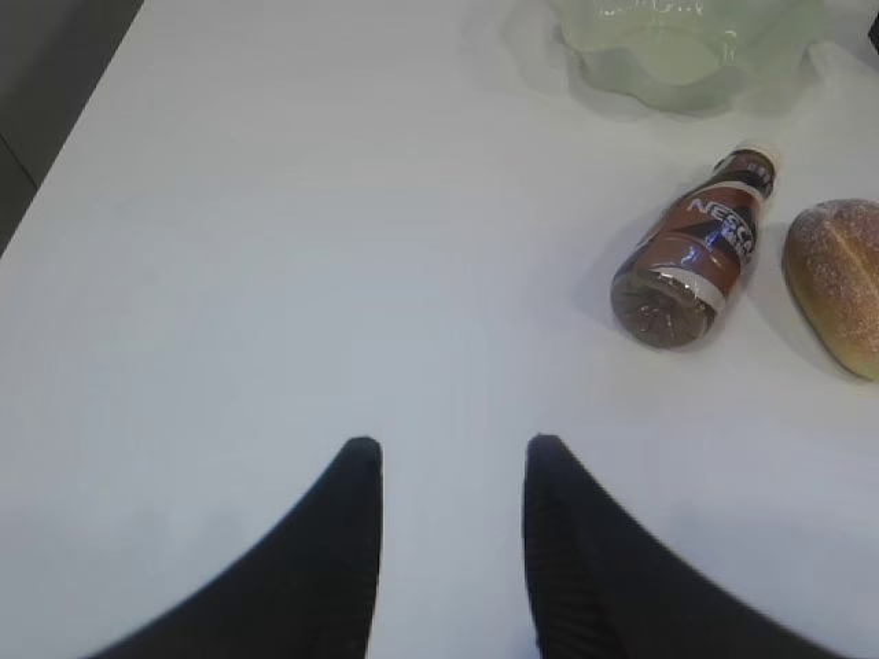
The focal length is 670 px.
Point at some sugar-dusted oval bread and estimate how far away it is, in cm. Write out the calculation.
Position in the image: (841, 282)
Edges: (830, 201), (830, 353)
Apparent span = 353 − 201 = 152 px
Actual span ≈ 9.0 cm
Distance from the camera = focal length × actual span / apparent span = 670 × 9.0 / 152 = 39.7 cm
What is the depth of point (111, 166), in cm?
49.1
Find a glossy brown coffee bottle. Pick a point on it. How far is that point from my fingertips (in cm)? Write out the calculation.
Where the fingertips would meet: pixel (453, 485), depth ≈ 12.0 cm
Glossy brown coffee bottle: pixel (694, 247), depth ≈ 36.6 cm
Forward = object depth − fingertip depth = 36.6 − 12.0 = 24.6 cm
Right of the fingertips ≈ 13.4 cm
Down from the fingertips ≈ -6.4 cm
Distance = √(forward² + right² + down²) = √(24.6² + 13.4² + (-6.4)²) = 28.7 cm
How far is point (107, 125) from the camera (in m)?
0.52
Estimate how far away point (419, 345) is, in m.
0.40
